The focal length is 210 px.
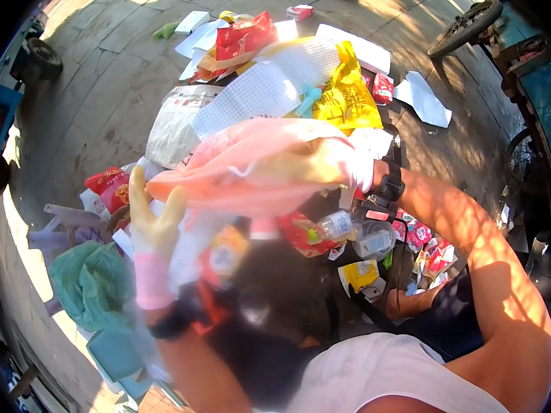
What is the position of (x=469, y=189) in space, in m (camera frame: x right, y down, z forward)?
(0.841, -0.091, 0.631)

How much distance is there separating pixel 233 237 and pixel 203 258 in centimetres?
10.5

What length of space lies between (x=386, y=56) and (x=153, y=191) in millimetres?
873

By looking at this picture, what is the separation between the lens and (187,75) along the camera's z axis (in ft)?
1.919

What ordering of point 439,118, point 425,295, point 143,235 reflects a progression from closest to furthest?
point 143,235, point 425,295, point 439,118

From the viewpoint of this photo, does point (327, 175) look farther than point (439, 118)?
No

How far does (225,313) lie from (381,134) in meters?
0.699

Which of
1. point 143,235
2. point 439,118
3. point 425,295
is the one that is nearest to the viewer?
point 143,235

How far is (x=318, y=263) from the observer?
62.4cm

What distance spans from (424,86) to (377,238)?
66.2 cm

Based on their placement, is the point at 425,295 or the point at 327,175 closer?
the point at 327,175

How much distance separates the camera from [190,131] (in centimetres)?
52.4

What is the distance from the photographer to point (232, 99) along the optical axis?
501 mm

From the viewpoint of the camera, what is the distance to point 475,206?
0.213 m

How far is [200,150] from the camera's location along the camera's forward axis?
11.32 inches

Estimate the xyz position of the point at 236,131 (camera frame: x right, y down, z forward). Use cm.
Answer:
(-5.6, -10.6, 28.4)

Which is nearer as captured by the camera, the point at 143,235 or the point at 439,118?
the point at 143,235

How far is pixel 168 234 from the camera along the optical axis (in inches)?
9.63

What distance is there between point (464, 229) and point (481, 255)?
54mm

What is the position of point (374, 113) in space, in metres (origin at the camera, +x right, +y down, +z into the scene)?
(0.304, -0.293, 0.563)

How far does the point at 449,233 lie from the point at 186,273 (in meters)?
0.617

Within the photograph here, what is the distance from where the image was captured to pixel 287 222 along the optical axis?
55.1cm

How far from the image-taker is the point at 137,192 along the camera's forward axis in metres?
0.252
